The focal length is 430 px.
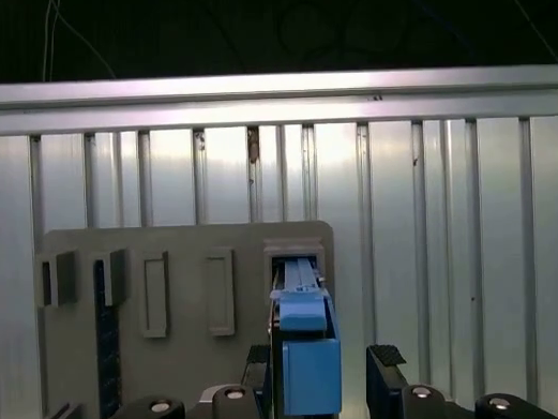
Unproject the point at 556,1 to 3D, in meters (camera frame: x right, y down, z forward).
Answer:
(0.752, -0.563, 1.097)

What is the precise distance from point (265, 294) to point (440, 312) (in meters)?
0.130

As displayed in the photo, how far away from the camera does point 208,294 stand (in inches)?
11.72

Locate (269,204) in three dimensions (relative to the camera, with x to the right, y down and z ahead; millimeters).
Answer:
(-7, -4, 311)

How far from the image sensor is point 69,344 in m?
0.312

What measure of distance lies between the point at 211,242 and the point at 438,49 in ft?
3.382

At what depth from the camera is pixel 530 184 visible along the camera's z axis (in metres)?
0.306

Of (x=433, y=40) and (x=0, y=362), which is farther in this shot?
(x=433, y=40)

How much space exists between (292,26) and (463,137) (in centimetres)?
91.6

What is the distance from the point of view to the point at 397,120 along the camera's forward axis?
30.7 centimetres

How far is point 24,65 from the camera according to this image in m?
1.140

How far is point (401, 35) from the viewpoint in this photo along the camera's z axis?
3.615 ft

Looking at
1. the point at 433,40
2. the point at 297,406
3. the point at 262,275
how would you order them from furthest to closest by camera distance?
the point at 433,40
the point at 262,275
the point at 297,406

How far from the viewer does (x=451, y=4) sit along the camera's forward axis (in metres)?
1.098

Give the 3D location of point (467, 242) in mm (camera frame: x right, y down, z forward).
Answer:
(139, 25, 309)

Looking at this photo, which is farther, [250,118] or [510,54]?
[510,54]

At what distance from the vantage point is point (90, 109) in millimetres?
313

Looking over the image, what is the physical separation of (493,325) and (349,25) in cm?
98.0

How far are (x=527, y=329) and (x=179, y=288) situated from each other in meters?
0.258

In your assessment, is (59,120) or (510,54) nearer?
(59,120)

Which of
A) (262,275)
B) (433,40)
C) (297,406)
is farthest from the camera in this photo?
(433,40)

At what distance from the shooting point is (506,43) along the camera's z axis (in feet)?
3.624

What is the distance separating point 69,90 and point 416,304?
29.8cm
